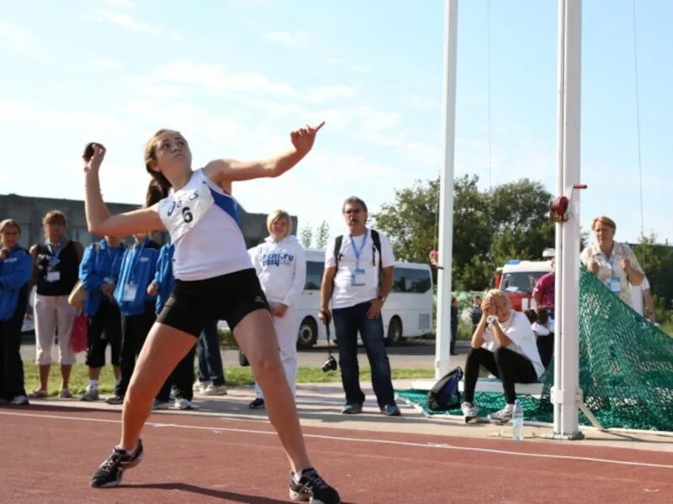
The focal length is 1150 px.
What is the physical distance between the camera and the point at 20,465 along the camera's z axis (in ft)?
23.6

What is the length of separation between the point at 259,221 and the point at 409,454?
27963 millimetres

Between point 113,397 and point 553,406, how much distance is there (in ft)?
16.1

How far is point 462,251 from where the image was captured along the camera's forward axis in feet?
260

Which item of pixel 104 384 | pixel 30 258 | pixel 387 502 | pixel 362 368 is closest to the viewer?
pixel 387 502

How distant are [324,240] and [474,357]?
5579cm

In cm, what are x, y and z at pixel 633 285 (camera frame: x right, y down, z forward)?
(280, 31, 1080)

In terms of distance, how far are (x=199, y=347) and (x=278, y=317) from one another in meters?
3.22

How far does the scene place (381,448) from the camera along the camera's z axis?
8.38m

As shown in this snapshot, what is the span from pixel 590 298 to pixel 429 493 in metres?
4.30

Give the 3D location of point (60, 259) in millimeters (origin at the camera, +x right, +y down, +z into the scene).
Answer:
(-3210, 93, 13328)

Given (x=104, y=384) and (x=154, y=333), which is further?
(x=104, y=384)

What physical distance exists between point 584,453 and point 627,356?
1921 mm

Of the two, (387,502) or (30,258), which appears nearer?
(387,502)

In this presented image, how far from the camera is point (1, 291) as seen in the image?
12.6 m

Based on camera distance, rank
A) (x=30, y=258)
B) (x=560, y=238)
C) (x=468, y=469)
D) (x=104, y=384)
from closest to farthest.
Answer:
(x=468, y=469), (x=560, y=238), (x=30, y=258), (x=104, y=384)

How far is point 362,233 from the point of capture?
11609mm

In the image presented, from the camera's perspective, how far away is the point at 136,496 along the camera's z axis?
237 inches

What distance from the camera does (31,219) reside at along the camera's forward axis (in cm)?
3378

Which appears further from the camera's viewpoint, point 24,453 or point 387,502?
point 24,453

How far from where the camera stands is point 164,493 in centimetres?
615

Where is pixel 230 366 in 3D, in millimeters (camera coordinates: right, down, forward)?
(-1998, 2156, 21547)

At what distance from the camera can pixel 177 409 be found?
1207 cm
